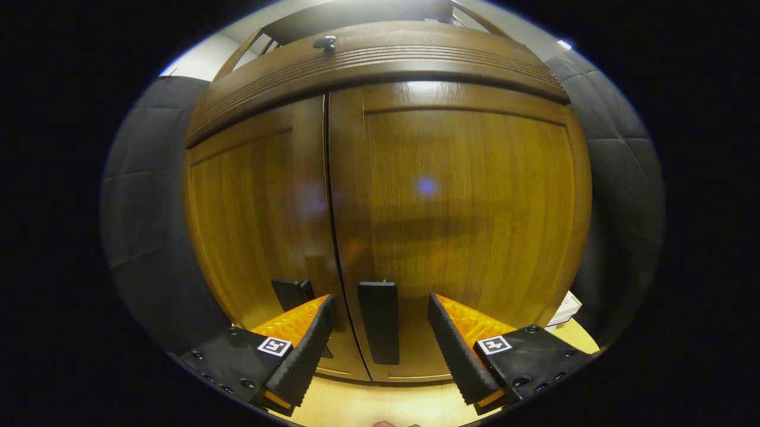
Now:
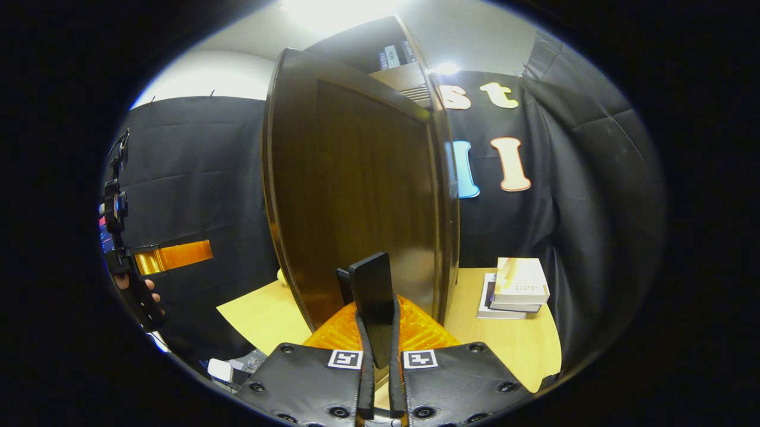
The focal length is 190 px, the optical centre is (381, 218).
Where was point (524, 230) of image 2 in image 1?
hidden
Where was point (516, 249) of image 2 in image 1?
hidden
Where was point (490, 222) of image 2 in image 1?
hidden
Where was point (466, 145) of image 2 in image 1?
hidden
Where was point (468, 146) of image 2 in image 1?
hidden
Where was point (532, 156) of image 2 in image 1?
hidden
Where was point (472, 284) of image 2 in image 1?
hidden
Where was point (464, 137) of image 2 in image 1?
hidden
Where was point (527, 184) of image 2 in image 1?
hidden
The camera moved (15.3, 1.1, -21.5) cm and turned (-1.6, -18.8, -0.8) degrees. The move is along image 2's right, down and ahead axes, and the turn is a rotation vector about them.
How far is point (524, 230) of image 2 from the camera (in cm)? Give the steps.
In image 1: hidden, so can't triangulate
Estimated depth: about 69.0 cm
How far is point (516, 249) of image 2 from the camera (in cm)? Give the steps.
In image 1: hidden, so can't triangulate
Estimated depth: about 71.8 cm
